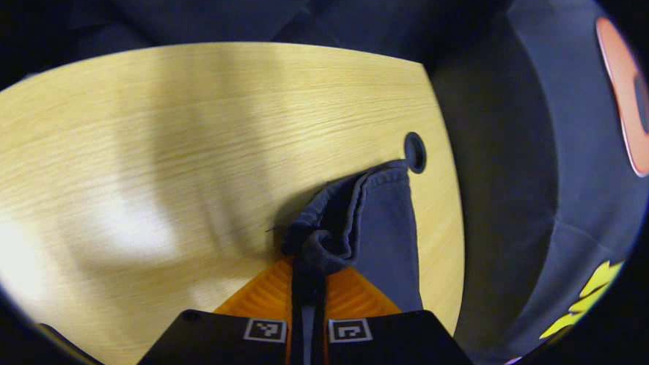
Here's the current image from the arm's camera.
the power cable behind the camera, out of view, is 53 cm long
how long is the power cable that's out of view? 53 cm
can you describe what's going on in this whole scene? a gripper with orange fingers and black-and-white square markers is holding a piece of dark blue cloth over a light wood surface. the surface has a small dark round spot near its right side. around it there's dark material, with an orange shape and a yellow one off to the right.
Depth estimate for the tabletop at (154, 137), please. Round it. 5 inches
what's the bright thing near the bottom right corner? a yellow shape on dark material
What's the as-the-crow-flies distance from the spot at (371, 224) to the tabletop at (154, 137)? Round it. 8 inches
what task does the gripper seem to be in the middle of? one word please folding
